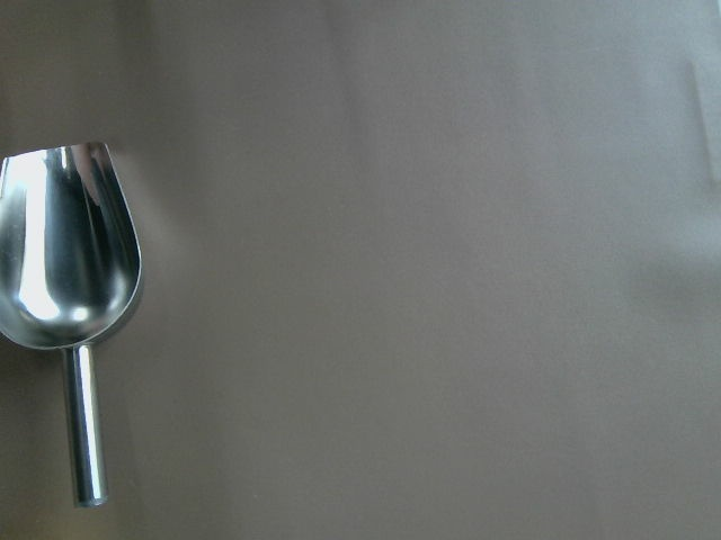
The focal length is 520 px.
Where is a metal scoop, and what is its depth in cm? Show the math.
Position in the image: (67, 259)
Opposite edges: (70, 146), (70, 451)
Size in the image = 451 - 146 = 305 px
Physical size ≈ 20.5 cm
Depth = focal length * physical size / size in the image = 520 * 20.5 / 305 = 35.0 cm
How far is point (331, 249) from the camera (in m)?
0.384
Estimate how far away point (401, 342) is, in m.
0.383
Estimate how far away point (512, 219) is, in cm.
39.6
